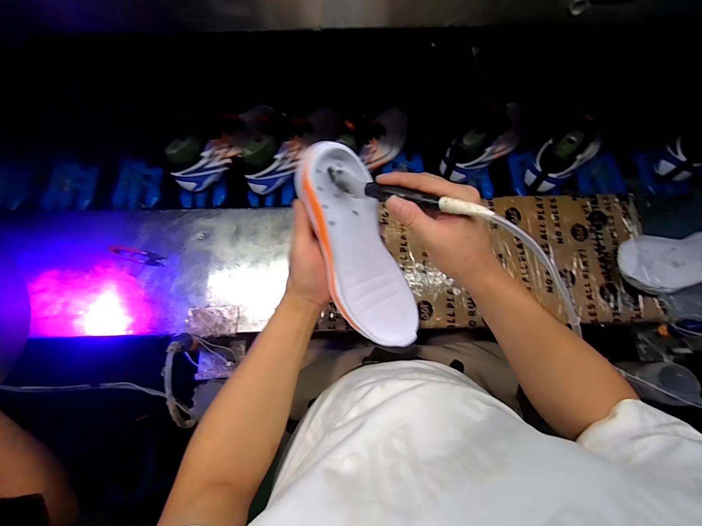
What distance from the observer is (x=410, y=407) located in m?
0.31

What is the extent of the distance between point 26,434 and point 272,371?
401 millimetres

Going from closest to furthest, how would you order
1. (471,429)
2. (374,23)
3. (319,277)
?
1. (471,429)
2. (319,277)
3. (374,23)

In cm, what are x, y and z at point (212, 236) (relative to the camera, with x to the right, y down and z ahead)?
(-25.7, -4.9, 56.7)

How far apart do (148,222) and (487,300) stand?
0.60 meters

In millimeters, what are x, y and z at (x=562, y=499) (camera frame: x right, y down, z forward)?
(135, 150, 194)

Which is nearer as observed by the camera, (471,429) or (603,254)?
(471,429)

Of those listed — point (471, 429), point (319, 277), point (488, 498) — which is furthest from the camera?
point (319, 277)

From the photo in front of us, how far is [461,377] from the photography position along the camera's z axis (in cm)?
40.0

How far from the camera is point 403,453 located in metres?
0.27

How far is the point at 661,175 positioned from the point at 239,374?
2.850 feet

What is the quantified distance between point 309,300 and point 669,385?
2.291 feet

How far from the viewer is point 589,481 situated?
209 millimetres

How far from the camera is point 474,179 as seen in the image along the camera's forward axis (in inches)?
25.31

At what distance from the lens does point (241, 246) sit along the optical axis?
560 mm

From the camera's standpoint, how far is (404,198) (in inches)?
11.72

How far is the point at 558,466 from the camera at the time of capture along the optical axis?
22.6cm

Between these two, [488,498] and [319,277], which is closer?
[488,498]

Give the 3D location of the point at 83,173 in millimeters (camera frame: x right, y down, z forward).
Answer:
(-565, -189, 642)

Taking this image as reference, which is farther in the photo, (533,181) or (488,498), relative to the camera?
(533,181)

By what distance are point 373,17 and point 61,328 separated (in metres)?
0.75

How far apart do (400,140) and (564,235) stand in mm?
365

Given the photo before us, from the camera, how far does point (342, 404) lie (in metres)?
0.36
